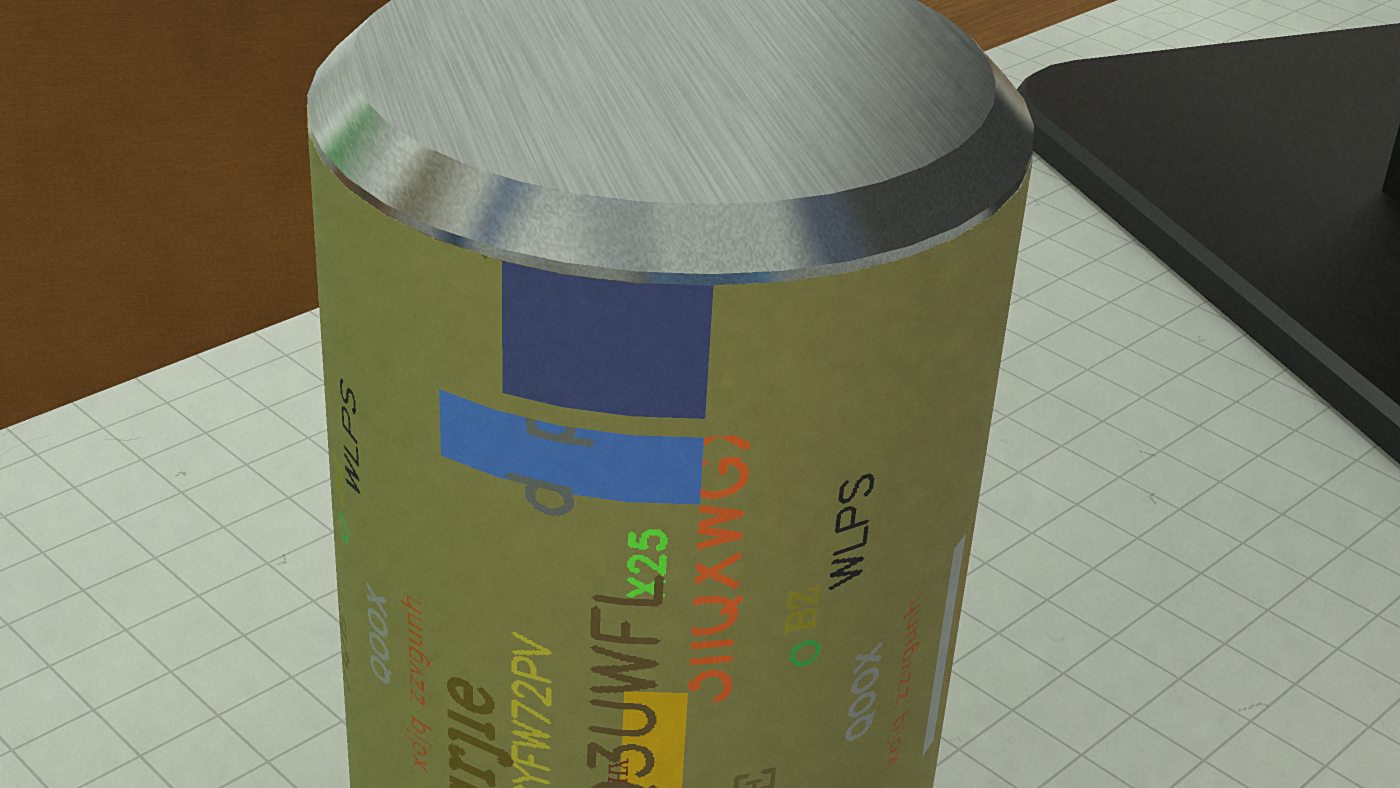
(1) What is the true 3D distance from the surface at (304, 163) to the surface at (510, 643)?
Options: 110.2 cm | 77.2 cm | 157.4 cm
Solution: 110.2 cm
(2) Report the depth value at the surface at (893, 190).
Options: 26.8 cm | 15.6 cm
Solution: 15.6 cm
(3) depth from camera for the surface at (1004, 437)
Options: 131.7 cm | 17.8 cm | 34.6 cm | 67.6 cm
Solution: 34.6 cm
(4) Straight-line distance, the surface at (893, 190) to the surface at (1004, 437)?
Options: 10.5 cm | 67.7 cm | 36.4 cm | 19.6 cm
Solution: 19.6 cm
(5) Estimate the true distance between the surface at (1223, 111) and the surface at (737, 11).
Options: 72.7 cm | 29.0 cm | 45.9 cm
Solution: 29.0 cm
